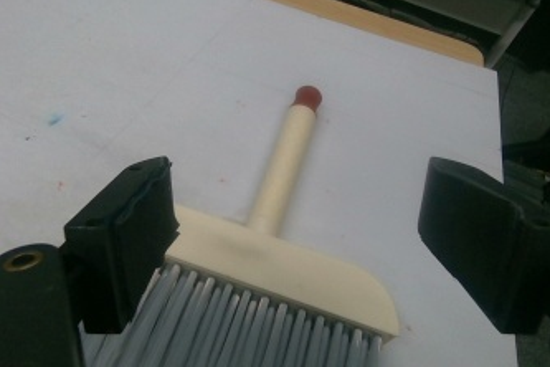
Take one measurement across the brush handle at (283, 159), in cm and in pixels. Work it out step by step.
True size ~ 2.0 cm
Opposite edges: (273, 155), (299, 165)
Apparent size = sqrt((299 - 273)**2 + (165 - 155)**2) = 28 px
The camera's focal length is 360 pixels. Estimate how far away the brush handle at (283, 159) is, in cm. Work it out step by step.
Depth = focal length * true size / apparent size = 360 * 2.0 / 28 = 25.7 cm
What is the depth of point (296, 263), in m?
0.20
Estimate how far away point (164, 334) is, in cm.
17.8
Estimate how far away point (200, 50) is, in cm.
33.6
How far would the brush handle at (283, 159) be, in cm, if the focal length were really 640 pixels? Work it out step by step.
Depth = focal length * true size / apparent size = 640 * 2.0 / 28 = 45.7 cm
